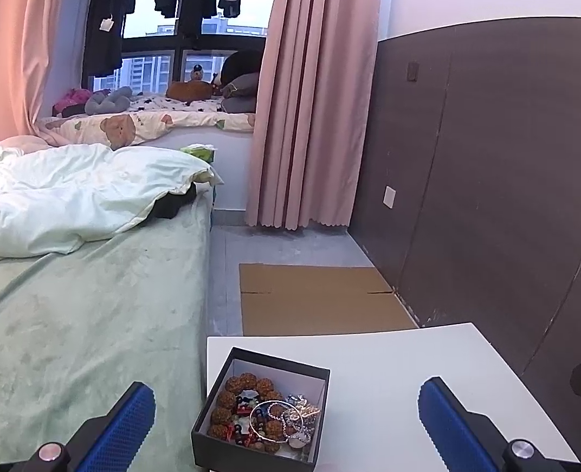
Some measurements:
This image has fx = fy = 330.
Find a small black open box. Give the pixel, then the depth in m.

(257,459), 0.22 m

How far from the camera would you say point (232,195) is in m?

About 1.90 m

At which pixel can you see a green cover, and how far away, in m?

(16,348), 0.32 m

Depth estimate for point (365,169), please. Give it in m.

About 1.85 m

